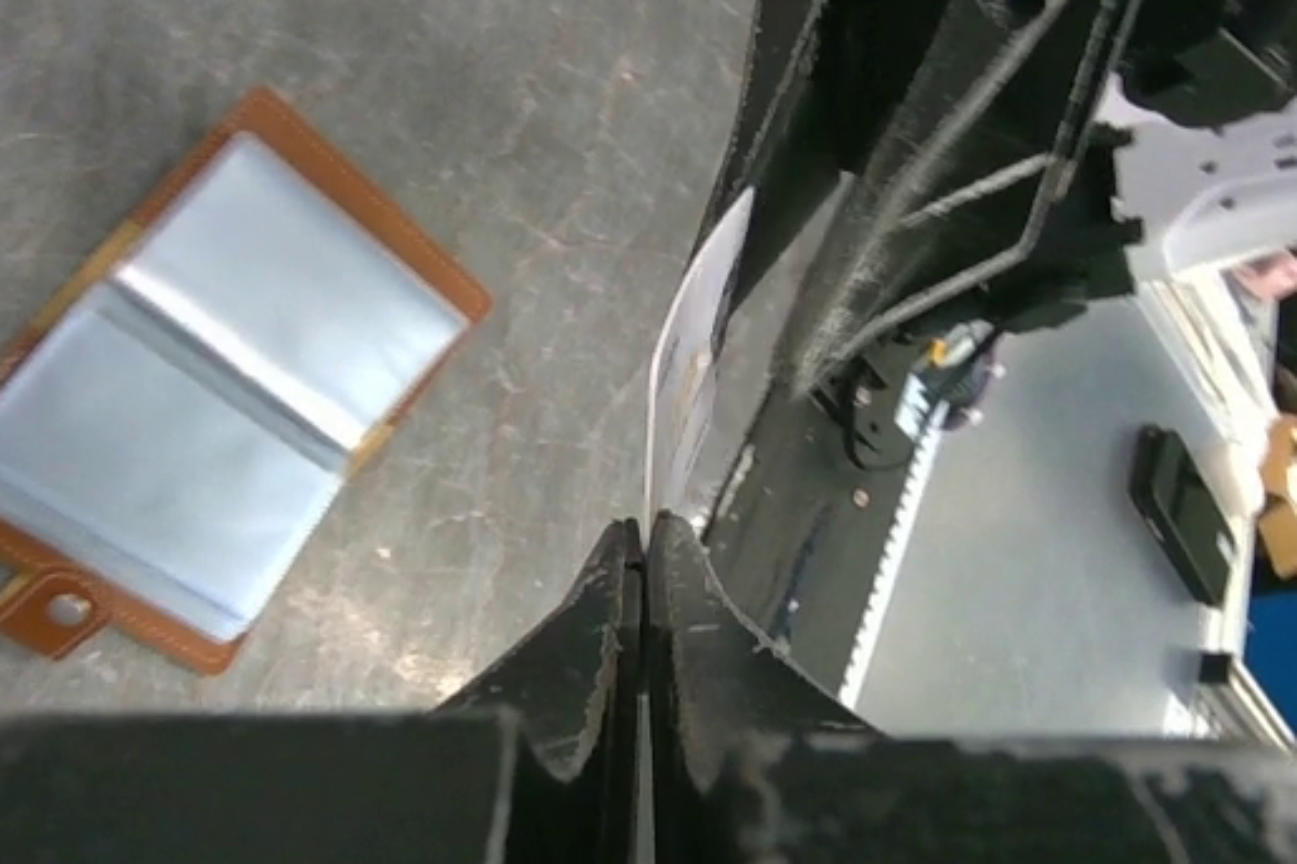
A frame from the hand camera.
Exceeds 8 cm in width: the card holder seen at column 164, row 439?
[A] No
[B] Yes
[B] Yes
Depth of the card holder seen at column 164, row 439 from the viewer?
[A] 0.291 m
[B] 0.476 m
[A] 0.291 m
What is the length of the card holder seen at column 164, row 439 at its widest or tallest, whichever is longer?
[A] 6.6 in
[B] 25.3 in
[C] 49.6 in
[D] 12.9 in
[A] 6.6 in
